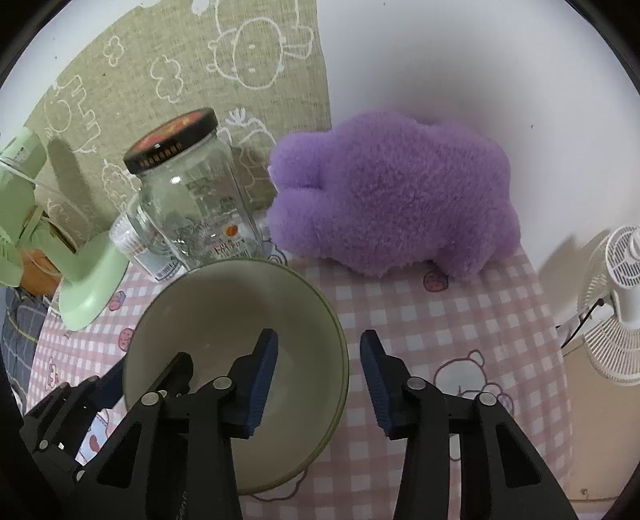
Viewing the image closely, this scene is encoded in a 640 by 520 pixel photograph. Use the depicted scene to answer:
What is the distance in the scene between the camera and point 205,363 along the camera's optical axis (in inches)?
5.47

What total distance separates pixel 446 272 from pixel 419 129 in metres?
0.117

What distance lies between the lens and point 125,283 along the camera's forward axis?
0.235 metres

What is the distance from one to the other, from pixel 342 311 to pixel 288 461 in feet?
0.401

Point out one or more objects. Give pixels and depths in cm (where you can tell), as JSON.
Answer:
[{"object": "white fan", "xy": [616, 304]}, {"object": "purple plush toy", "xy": [396, 196], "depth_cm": 15.3}]

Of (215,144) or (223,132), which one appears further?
(223,132)

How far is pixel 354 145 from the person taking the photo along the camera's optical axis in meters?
0.161

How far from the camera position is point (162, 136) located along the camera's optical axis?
114 millimetres

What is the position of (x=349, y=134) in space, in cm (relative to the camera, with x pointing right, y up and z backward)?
(2.4, 10.6, -16.5)

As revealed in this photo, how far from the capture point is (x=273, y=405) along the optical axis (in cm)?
12.6

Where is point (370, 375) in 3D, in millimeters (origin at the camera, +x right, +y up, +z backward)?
(23, -43, -98)

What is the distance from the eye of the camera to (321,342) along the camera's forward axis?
0.111 meters

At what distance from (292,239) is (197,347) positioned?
4.25 inches

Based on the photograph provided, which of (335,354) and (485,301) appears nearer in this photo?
(335,354)

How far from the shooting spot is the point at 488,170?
0.142 metres

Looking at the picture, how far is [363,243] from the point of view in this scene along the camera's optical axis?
0.573 ft

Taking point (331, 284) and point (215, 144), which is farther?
point (331, 284)

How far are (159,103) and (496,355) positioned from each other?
0.376 metres
